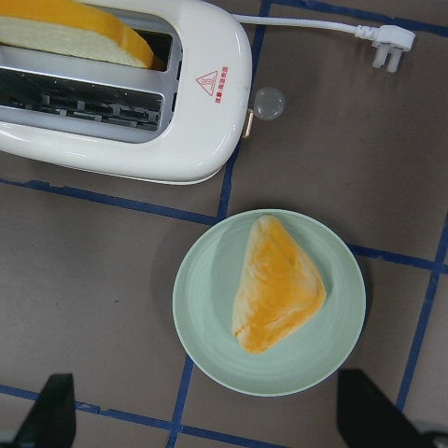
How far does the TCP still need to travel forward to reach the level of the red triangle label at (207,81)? Approximately 153 mm.
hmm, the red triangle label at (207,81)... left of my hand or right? Right.
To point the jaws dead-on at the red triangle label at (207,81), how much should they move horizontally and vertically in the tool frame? Right: 13 mm, then up: 144 mm.
